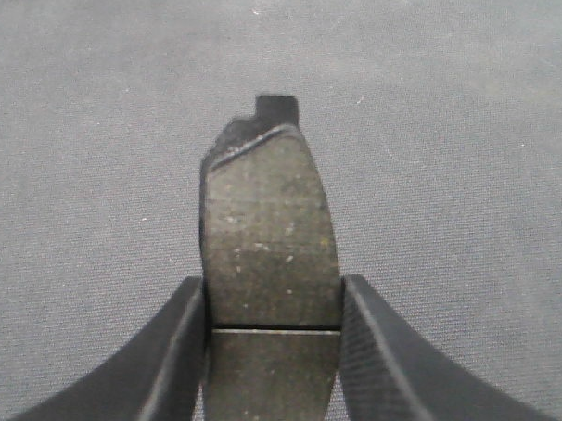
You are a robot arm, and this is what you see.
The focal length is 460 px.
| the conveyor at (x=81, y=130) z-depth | 13.5 in |
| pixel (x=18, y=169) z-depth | 12.7 in |
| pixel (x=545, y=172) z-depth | 12.7 in |
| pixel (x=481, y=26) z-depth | 16.1 in |
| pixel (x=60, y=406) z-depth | 2.8 in |
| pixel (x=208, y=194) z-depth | 4.5 in |
